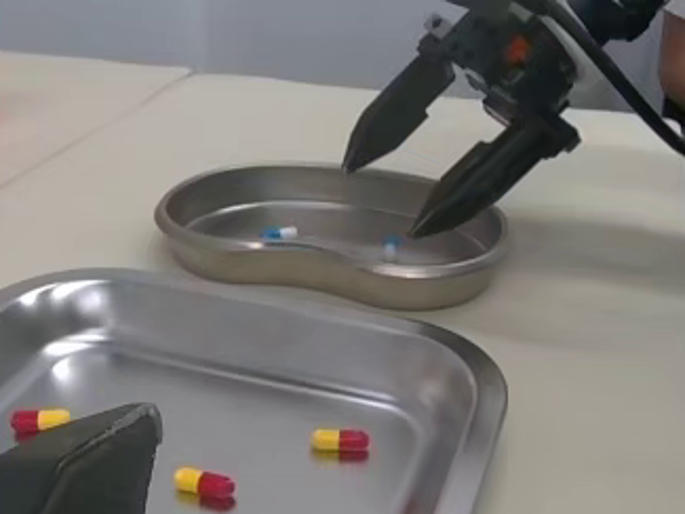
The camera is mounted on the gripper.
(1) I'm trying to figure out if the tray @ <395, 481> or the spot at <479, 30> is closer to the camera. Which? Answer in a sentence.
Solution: Looking at the tray @ <395, 481> and the spot at <479, 30>, what sits nearer the lens is the tray @ <395, 481>.
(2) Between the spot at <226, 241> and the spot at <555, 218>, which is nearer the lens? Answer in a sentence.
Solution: Of the spot at <555, 218> and the spot at <226, 241>, the camera is closer to the spot at <226, 241>.
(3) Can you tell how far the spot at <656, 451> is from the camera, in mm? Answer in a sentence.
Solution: The spot at <656, 451> lies at roughly 291 millimetres from the camera.
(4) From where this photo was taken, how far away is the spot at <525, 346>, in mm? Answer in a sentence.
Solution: Seen from the camera, the spot at <525, 346> lies at a depth of 352 millimetres.
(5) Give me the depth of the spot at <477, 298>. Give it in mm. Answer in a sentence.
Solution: Measured from the camera, the spot at <477, 298> is 387 millimetres away.
